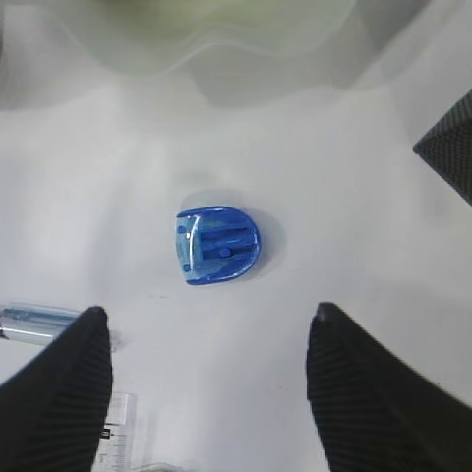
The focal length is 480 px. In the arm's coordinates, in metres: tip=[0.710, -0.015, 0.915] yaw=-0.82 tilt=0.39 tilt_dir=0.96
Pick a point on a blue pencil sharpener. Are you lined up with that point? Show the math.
Blue pencil sharpener: pixel (218, 240)
Going straight down, the gripper lands at: (221, 260)
Error right in the picture ≈ -0.002 m
Error up in the picture ≈ 0.010 m
Picture right, in the arm's axes = (cos(yaw), sin(yaw)) = (cos(-0.82), sin(-0.82)) = (0.682, -0.731)
Picture up, in the arm's axes = (-sin(yaw), cos(yaw)) = (0.731, 0.682)
Move = error right · picture right + error up · picture up = -0.002 · (0.682, -0.731) + 0.010 · (0.731, 0.682) = (0.006, 0.008) m
Goal = tip + move = (0.710, -0.015) + (0.006, 0.008) = (0.716, -0.007) m
Length of the move = √(0.006² + 0.008²) = 0.010 m
Lined up (within 0.02 m)? 0.010 < 0.02, so yes
